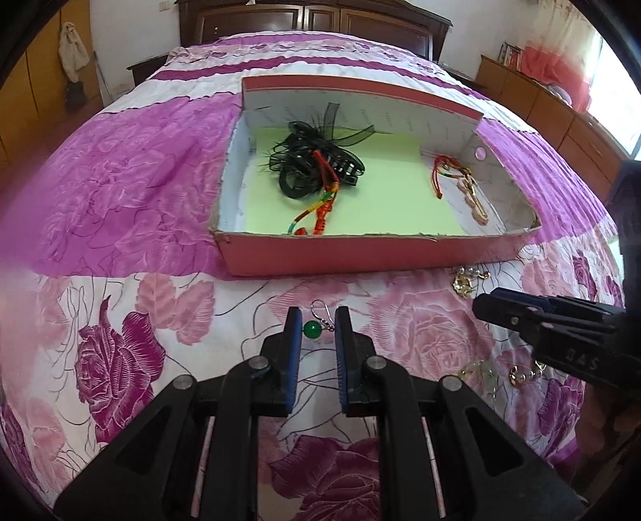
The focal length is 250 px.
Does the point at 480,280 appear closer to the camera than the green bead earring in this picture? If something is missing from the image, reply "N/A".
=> no
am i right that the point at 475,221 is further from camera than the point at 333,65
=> no
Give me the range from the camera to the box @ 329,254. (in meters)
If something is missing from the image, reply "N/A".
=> about 0.145 meters
